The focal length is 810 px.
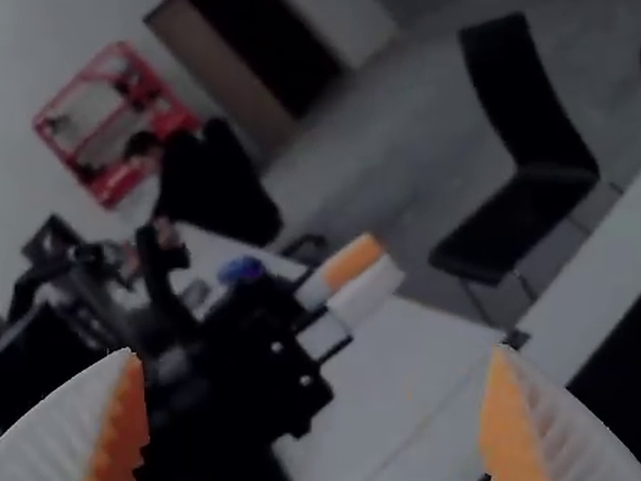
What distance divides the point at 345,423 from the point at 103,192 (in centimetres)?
426.7

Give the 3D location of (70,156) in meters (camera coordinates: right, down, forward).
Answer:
(-1.657, -0.556, 5.070)

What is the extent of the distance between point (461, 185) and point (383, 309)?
241.6 cm

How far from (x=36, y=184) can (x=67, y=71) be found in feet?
2.639

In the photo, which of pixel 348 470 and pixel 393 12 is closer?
pixel 348 470

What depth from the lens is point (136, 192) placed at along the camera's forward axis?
17.115 feet

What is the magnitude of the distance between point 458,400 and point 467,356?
9.3 cm

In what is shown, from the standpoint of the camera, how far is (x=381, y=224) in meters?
4.024

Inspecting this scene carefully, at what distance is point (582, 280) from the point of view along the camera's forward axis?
0.986 meters

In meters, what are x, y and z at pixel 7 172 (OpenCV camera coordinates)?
(-2.071, -0.452, 4.947)

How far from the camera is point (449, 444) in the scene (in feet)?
3.022

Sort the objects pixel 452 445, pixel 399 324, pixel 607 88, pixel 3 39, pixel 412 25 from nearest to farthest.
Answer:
pixel 452 445 → pixel 399 324 → pixel 607 88 → pixel 3 39 → pixel 412 25

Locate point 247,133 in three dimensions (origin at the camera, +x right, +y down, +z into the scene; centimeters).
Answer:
(-53.1, -78.0, 580.4)

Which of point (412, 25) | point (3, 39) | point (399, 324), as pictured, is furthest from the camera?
point (412, 25)

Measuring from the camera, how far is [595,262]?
3.269ft

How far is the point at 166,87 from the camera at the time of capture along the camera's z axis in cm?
536.4

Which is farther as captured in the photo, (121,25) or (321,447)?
(121,25)

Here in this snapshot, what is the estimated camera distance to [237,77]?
576.4 cm

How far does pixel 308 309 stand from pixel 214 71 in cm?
541.5

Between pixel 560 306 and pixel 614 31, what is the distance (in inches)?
140.75

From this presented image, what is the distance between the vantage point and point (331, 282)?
1.590ft

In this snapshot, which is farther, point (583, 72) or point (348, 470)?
point (583, 72)

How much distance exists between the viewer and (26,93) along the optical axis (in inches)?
197.12
